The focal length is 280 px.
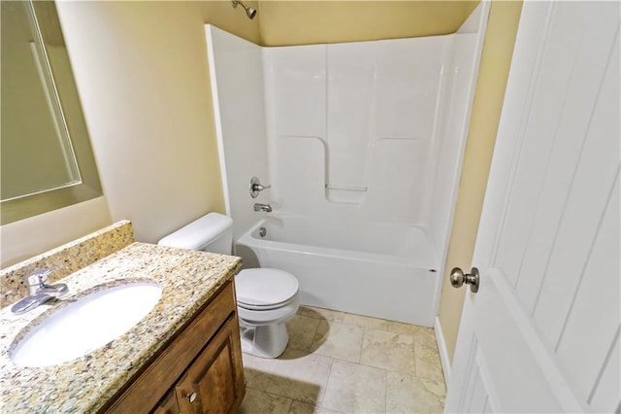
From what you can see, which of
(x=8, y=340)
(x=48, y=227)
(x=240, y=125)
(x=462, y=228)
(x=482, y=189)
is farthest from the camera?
(x=240, y=125)

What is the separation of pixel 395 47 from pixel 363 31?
28 centimetres

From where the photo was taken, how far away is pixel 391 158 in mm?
2406

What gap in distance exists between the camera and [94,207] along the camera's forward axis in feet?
3.68

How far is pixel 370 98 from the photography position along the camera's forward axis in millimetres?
2322

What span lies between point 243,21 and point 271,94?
579 millimetres

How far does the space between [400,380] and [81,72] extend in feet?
6.68

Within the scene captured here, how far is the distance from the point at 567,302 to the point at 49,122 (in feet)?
4.74

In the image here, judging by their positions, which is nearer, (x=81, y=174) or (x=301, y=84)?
(x=81, y=174)

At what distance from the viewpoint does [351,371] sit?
1616 mm

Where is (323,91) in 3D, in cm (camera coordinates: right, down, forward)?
(11, -97, 239)

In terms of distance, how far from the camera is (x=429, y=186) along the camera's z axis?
7.86ft

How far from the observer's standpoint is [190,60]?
157cm

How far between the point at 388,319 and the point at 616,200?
1.84 metres

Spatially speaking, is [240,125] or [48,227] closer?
[48,227]

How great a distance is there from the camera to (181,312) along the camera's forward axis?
0.80 m

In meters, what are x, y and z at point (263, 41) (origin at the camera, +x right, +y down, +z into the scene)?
(-0.39, -1.39, 2.38)

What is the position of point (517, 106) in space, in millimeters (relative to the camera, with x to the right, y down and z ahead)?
(464, -225, 636)

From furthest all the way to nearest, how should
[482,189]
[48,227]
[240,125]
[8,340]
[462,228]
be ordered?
[240,125] → [462,228] → [482,189] → [48,227] → [8,340]

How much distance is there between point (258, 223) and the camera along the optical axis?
8.19 feet

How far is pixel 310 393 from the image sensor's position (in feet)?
4.91

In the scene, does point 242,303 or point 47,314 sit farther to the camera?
point 242,303

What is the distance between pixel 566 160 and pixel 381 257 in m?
1.54
